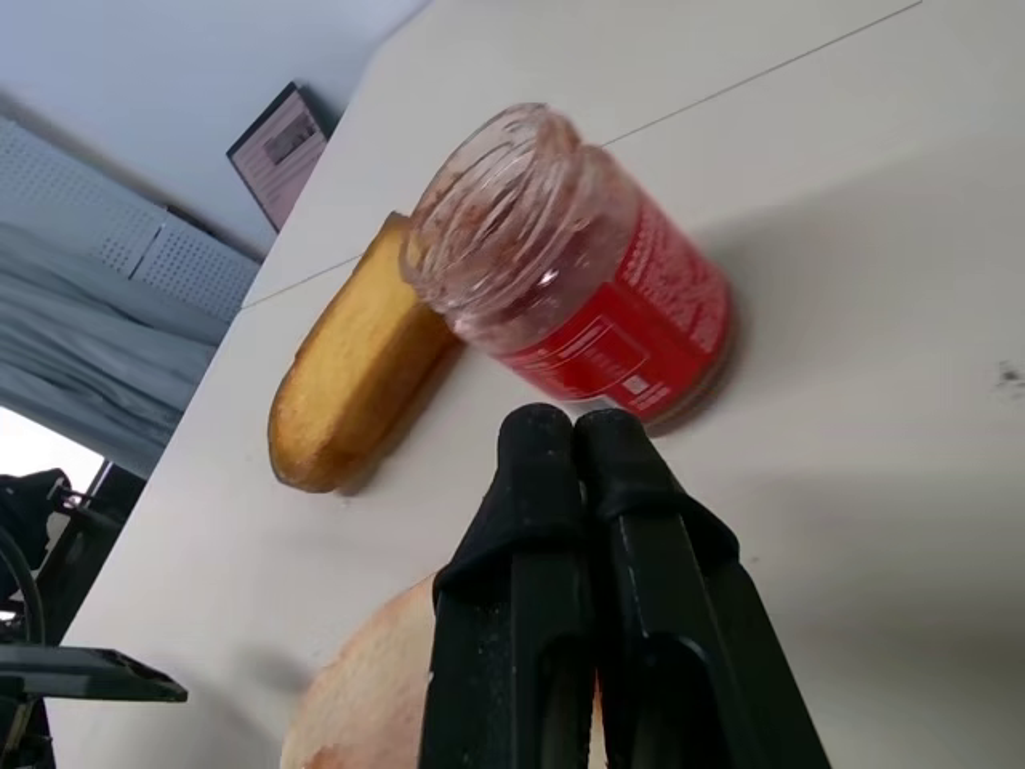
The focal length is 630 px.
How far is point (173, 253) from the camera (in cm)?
145.6
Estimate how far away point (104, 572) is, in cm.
58.3
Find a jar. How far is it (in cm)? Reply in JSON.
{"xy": [546, 257], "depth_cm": 14.6}
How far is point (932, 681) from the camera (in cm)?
11.1
